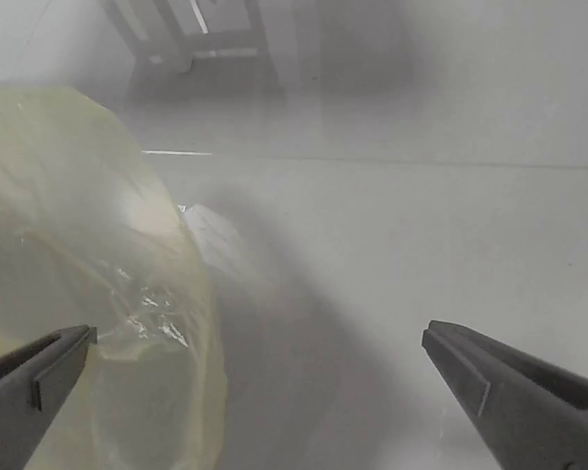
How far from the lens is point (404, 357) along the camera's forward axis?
27.7 centimetres

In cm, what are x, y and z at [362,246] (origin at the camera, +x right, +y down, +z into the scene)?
(5.5, 1.0, 29.6)

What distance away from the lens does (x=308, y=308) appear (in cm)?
28.9

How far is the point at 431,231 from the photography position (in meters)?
0.293

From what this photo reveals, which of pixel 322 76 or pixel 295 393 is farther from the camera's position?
pixel 322 76

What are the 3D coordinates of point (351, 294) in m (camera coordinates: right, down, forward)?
(0.045, 0.048, 0.290)

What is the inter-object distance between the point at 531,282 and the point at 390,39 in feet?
0.877

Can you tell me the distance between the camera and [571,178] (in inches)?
11.46

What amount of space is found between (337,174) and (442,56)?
17.1cm

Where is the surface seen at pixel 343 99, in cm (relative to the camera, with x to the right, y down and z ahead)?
(4.9, -12.6, 32.3)

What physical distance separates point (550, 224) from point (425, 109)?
154 mm

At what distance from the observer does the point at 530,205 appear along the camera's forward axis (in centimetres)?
29.0

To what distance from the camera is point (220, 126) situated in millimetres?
327

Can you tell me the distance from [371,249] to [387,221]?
0.027 meters

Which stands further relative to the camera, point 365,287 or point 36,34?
point 36,34

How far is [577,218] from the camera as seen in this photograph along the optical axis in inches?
11.17

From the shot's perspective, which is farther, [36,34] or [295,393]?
[36,34]

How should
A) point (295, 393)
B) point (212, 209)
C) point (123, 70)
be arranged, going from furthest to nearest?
point (123, 70) → point (212, 209) → point (295, 393)

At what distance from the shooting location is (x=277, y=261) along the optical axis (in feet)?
0.979

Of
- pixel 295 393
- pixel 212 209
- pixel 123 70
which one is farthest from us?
pixel 123 70

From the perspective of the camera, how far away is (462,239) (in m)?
0.290

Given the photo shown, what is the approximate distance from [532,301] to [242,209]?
0.842ft

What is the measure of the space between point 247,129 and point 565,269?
31.2cm
